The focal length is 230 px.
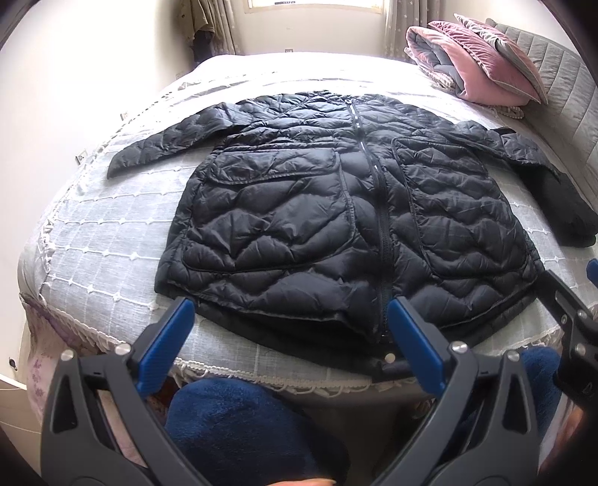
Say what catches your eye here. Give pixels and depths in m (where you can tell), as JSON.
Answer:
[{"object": "bed", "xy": [112, 232], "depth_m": 0.318}, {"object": "black quilted jacket", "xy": [336, 224], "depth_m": 0.259}, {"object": "black folded garment", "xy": [564, 213]}]

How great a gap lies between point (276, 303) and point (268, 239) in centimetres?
7.6

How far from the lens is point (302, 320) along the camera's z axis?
211 millimetres

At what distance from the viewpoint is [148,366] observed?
6.2 centimetres

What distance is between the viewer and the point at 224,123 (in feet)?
1.482

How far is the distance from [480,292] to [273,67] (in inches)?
46.06

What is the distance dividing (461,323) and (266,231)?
0.838 feet

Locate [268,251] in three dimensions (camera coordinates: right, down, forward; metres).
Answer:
(-0.025, 0.014, 0.250)

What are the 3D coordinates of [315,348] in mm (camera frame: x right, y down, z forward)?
(24, 108, 207)

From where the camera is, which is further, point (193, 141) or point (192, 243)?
point (193, 141)

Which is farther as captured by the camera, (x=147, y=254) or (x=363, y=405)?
(x=147, y=254)

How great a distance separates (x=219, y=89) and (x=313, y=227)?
2.517 feet

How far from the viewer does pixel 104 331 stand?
217mm

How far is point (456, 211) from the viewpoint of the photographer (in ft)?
0.857

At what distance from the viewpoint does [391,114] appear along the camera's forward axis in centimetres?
43.7

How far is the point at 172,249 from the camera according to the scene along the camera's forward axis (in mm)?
276

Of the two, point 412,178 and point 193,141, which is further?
point 193,141

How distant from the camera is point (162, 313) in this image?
9.46 inches
